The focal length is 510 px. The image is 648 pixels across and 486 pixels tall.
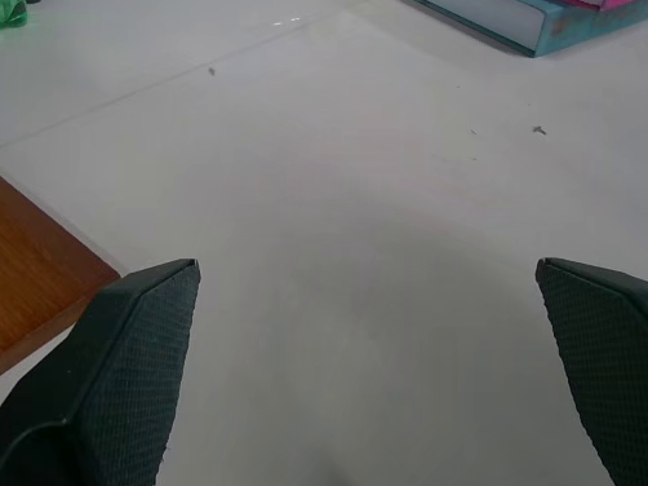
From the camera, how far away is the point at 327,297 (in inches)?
7.83

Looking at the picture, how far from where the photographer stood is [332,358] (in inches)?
7.02

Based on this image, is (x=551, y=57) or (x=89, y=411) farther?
(x=551, y=57)

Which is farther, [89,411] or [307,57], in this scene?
[307,57]

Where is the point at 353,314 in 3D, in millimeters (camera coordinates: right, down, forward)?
(11, 27, 193)

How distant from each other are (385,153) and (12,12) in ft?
1.09

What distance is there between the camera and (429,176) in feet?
0.85

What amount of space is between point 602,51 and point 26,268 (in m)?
0.39

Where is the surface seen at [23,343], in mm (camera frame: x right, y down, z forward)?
(-110, 37, 184)

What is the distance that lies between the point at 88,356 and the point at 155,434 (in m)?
0.02

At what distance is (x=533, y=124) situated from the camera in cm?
29.5

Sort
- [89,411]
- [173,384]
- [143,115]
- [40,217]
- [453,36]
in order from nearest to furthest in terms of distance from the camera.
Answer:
[89,411] → [173,384] → [40,217] → [143,115] → [453,36]

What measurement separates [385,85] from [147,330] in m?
0.28

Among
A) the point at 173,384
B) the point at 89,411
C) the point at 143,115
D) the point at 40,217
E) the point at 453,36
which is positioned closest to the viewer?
the point at 89,411

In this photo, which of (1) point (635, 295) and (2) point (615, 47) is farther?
(2) point (615, 47)

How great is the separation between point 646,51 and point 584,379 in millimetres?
381

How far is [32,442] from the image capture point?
5.5cm

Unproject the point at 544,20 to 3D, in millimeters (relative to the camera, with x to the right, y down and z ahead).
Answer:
(150, -153, 344)

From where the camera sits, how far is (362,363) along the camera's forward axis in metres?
0.18

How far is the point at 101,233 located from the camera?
0.748 ft

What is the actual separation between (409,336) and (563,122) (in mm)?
190

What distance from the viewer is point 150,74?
0.33m

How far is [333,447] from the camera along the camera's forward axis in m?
0.15
